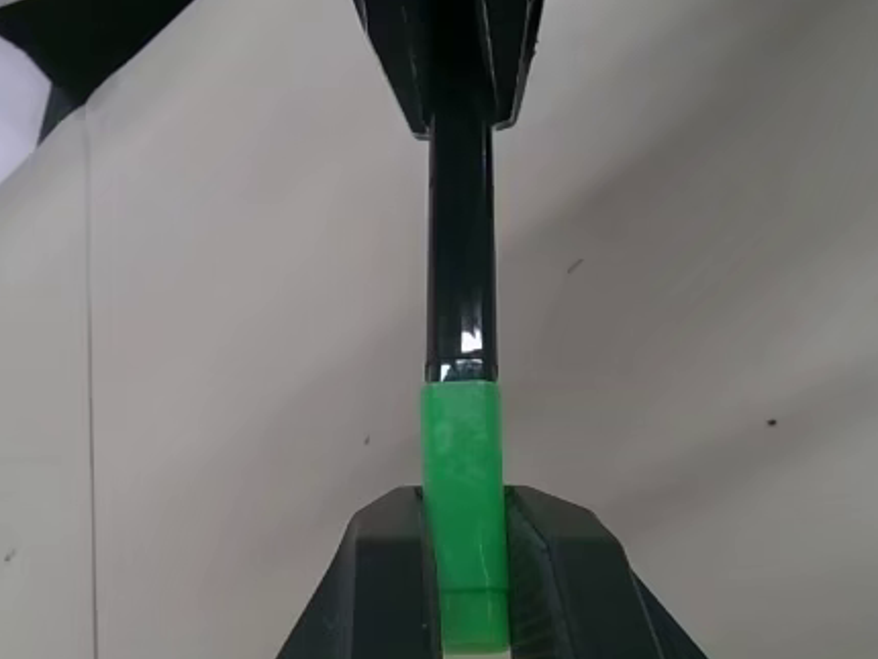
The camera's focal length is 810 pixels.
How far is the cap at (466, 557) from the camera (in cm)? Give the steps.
True span ≈ 3.2 cm
Endpoints: (458, 383), (471, 654)
Apparent span = √((471 - 458)² + (654 - 383)²) = 271 px
Distance = focal length · true span / apparent span = 810 · 3.2 / 271 = 9.6 cm
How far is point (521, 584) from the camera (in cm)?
8.4
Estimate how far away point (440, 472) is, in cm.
9.5
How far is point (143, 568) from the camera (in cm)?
28.3
